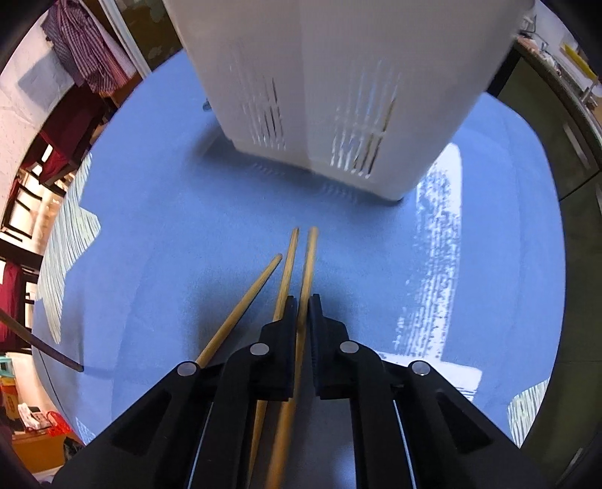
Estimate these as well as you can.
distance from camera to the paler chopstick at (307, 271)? 131 mm
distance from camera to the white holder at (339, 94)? 78 mm
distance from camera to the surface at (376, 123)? 84 mm
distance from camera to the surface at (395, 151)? 95 mm
